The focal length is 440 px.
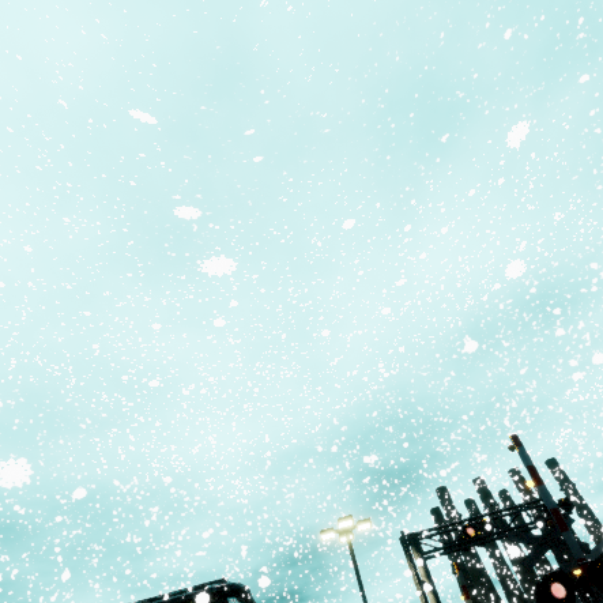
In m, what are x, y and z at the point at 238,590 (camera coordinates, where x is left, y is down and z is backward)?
(4.72, 22.51, -31.87)

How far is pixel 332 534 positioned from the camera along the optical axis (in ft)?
63.5

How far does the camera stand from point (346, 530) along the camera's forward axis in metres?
19.4

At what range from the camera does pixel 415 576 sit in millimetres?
17546

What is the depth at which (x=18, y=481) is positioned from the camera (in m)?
2.47

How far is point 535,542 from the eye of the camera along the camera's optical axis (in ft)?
32.6

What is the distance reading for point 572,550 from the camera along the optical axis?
9.56 m

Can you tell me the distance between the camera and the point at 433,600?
665 inches

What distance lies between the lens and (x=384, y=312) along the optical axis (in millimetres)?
7951

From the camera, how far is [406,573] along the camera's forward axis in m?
8.86
